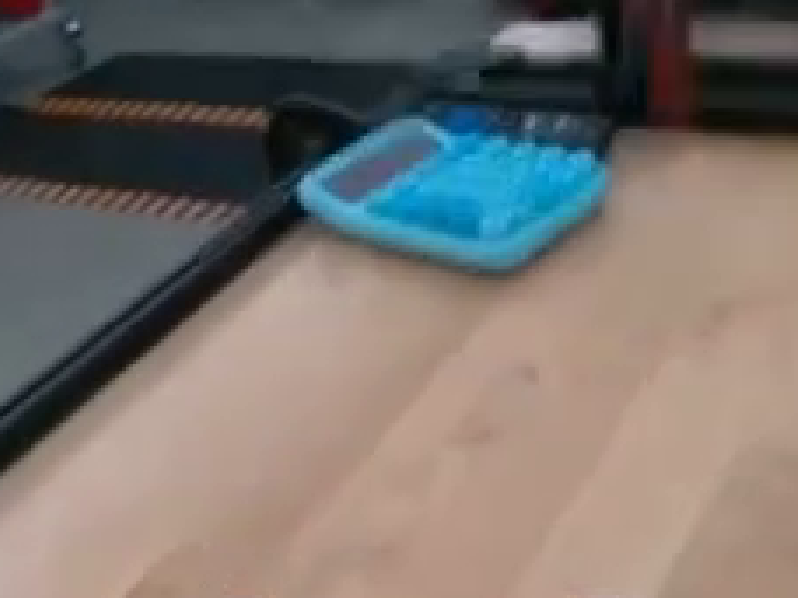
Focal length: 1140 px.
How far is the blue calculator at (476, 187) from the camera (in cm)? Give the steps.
Actual span ~ 17.0 cm
Edges: (310, 173), (600, 199)
Span in pixels = sqrt((600 - 310)**2 + (199 - 173)**2) = 291 px
Distance from the camera = focal length * actual span / span in pixels = 1140 * 17.0 / 291 = 66.6 cm
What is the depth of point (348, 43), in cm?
359.5
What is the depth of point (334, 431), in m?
0.510
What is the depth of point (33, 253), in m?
2.773
